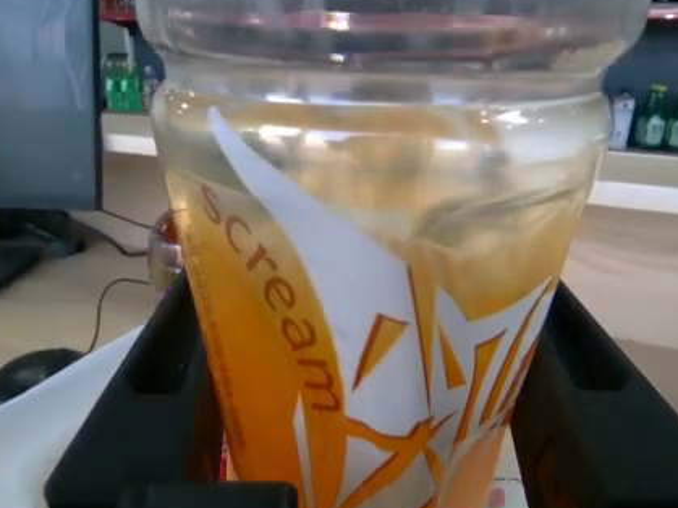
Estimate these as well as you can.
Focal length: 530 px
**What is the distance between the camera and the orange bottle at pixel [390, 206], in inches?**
About 2.4 inches.

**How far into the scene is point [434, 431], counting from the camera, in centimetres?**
About 7.6 centimetres.

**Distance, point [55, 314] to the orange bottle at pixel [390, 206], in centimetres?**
About 58.1 centimetres.

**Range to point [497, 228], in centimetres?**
About 6.6 centimetres.

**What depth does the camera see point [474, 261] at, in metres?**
About 0.066 metres.

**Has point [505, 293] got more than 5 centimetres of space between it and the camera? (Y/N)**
Y.

